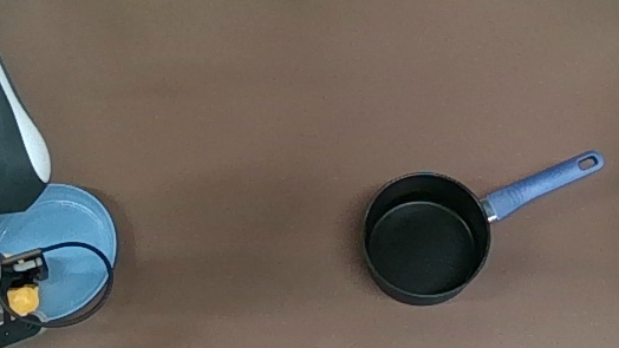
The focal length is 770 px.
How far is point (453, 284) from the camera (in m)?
1.071
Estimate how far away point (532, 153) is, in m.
1.142
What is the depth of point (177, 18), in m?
1.214
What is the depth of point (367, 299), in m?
1.069
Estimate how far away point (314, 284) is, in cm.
107.6
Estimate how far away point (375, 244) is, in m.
1.086
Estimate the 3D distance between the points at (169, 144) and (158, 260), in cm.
17.8
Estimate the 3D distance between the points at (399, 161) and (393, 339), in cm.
26.4
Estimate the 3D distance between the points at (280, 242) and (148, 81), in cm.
33.2
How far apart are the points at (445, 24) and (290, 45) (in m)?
0.247
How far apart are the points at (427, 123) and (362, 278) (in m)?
0.261
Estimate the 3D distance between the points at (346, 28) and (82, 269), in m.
0.538
